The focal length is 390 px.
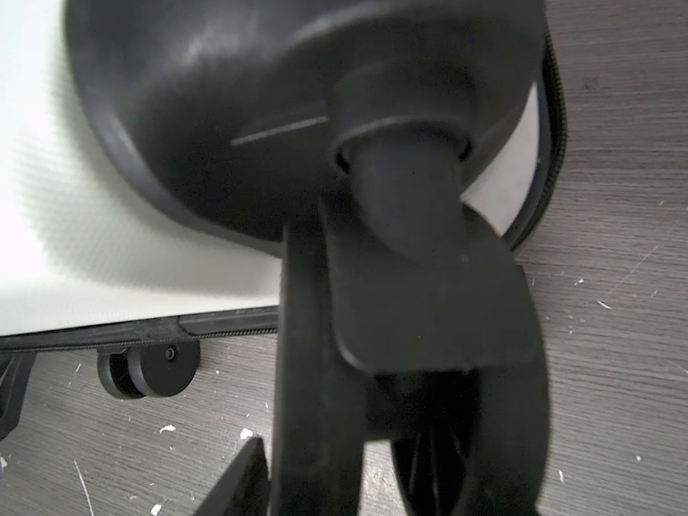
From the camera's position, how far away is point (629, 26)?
221 mm

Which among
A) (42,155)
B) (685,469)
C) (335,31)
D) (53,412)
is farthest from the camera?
(53,412)

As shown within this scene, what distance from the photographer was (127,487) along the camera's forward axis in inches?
13.70

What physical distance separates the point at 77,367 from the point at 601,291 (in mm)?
429

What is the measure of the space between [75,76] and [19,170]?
22 millimetres

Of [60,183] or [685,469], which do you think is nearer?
[60,183]

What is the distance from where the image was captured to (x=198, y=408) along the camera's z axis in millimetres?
324

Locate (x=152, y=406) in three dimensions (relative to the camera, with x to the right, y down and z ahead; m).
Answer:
(-0.157, 0.114, 0.342)

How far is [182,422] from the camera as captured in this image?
330 mm

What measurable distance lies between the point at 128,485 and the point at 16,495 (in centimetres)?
13.8

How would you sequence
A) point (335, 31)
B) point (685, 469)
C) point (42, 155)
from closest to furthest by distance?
point (335, 31)
point (42, 155)
point (685, 469)

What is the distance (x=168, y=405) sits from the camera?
336 mm

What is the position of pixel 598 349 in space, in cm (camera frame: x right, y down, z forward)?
(15.0, 5.1, 22.1)

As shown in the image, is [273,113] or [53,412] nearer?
[273,113]

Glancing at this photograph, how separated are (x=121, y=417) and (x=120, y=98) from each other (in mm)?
365

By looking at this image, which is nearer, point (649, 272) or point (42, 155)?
point (42, 155)

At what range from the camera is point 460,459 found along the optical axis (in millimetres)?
58

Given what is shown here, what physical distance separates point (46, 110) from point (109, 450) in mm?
372

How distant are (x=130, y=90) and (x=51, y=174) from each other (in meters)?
0.025

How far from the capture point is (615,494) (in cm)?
21.6

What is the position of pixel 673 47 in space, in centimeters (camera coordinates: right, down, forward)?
(19.7, -11.8, 21.2)

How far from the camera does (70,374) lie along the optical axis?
37.9cm

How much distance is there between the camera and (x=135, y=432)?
0.348 metres
